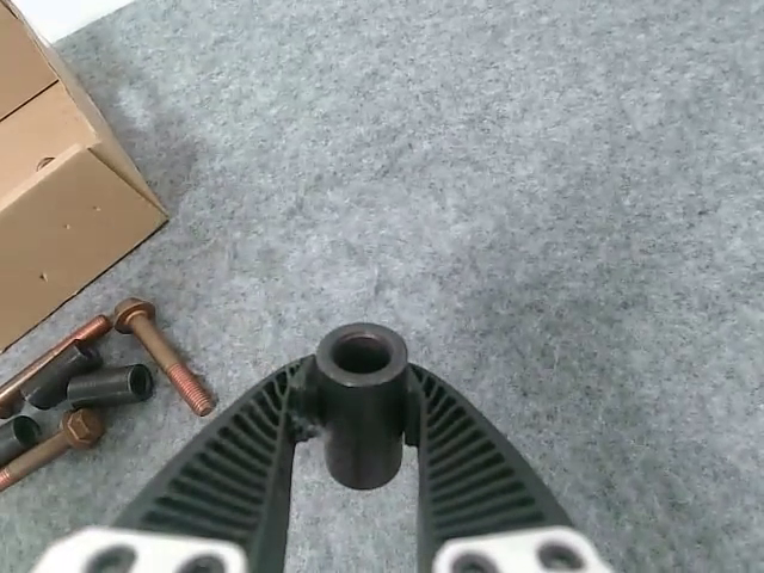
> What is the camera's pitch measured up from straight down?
29 degrees.
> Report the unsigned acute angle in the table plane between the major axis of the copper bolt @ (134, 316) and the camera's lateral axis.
43 degrees.
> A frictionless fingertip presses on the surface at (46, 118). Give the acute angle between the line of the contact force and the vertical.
1 degree.
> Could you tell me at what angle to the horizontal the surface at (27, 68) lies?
89 degrees.
